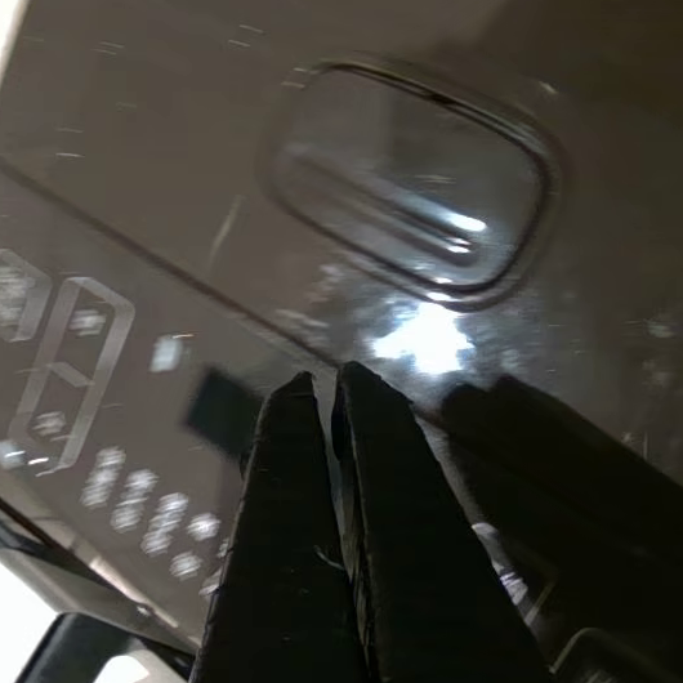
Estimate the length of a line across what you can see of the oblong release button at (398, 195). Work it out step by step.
True size ≈ 3.6 cm
Opposite edges: (367, 261), (446, 97)
Size in pixels = √((446 − 367)² + (261 − 97)²) = 182 px
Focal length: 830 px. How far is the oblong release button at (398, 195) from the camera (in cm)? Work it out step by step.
Distance = focal length × true size ÷ size in pixels = 830 × 3.6 ÷ 182 = 16.4 cm
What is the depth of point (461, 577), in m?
0.089
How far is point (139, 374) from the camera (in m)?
0.199
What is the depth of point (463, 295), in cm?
16.7
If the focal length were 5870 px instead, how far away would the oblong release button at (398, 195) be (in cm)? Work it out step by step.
Distance = focal length × true size ÷ size in pixels = 5870 × 3.6 ÷ 182 = 116.1 cm
